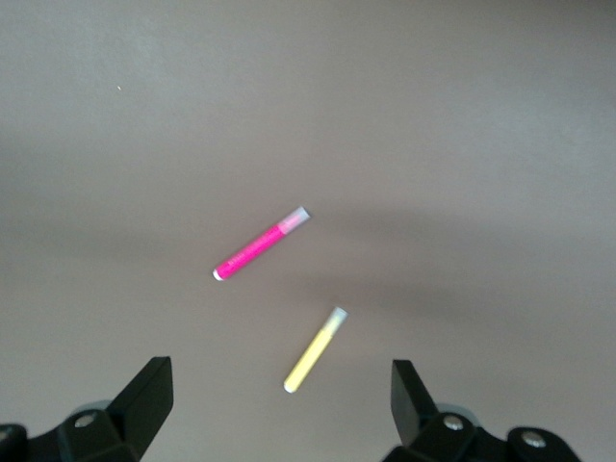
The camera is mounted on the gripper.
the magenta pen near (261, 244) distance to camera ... 436mm
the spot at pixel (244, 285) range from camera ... 456mm
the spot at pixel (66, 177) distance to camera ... 416mm
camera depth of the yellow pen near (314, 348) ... 478mm
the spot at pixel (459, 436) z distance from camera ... 98mm
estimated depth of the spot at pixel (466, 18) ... 391mm
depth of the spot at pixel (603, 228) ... 455mm
